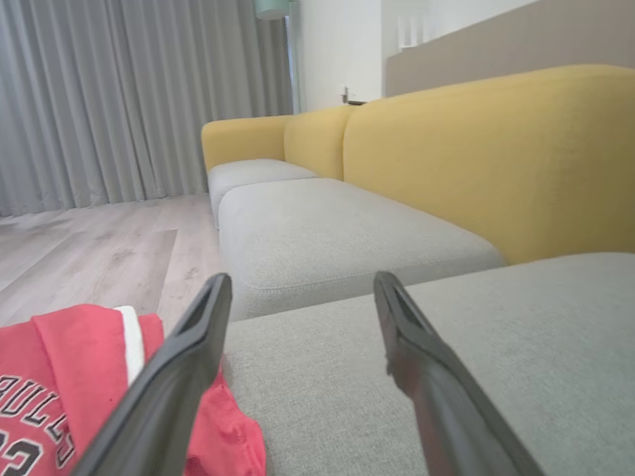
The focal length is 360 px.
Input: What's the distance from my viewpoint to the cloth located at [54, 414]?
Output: Estimated at 16.8cm.
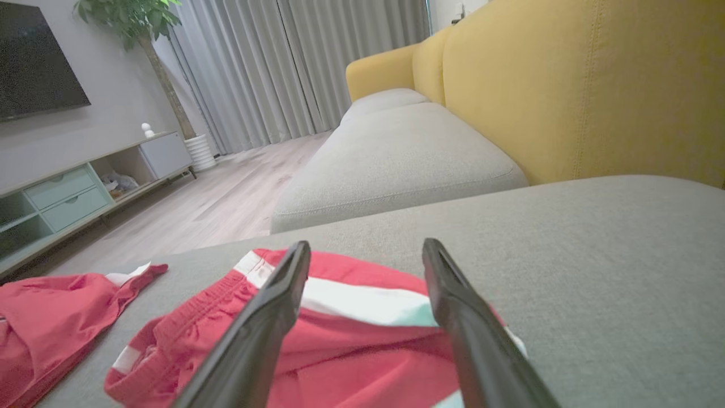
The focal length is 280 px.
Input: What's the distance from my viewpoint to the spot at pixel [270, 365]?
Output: Estimated at 7.0cm.
